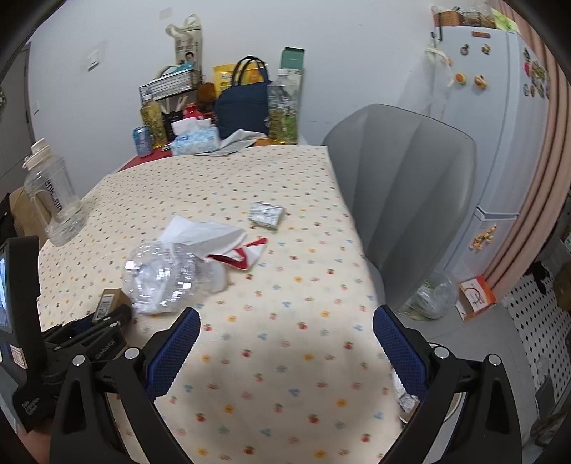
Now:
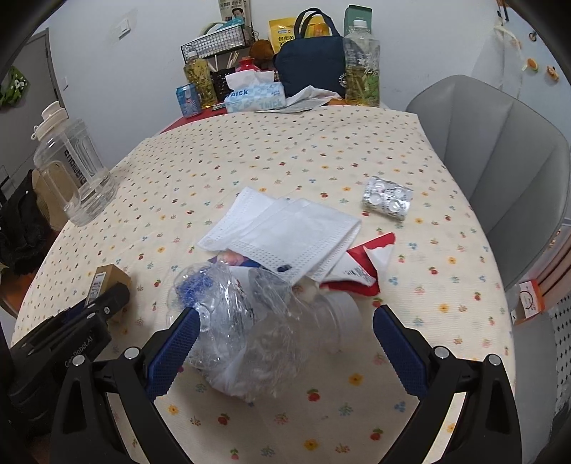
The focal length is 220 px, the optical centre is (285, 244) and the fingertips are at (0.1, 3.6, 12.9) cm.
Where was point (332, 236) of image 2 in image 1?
[223, 239]
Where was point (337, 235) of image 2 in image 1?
[227, 239]
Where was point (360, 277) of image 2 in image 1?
[231, 255]
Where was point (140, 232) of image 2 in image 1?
[109, 247]
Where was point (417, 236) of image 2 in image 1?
[286, 238]
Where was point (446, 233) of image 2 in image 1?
[313, 234]
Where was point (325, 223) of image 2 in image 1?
[220, 231]
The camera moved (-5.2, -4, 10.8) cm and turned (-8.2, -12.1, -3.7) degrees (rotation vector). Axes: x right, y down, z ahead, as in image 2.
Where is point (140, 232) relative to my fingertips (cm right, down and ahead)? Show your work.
Same point in image 1: (109, 247)
Lens distortion: too large to triangulate
Depth ≈ 21.9 cm
Right of the camera ≈ -17.2 cm
Down from the camera ≈ -1.5 cm
Offset = (right, down, depth) − fingertips = (-17.2, -1.5, 21.9) − (0.1, 3.6, 12.9) = (-17.3, -5.1, 9.0) cm
Between the fingers? no
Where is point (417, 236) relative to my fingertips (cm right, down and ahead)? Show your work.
Same point in image 1: (286, 238)
Lens distortion: too large to triangulate
Depth ≈ 16.7 cm
Right of the camera ≈ 11.5 cm
Down from the camera ≈ -0.7 cm
Offset = (right, down, depth) − fingertips = (11.5, -0.7, 16.7) − (0.1, 3.6, 12.9) = (11.4, -4.3, 3.8) cm
Between the fingers? no
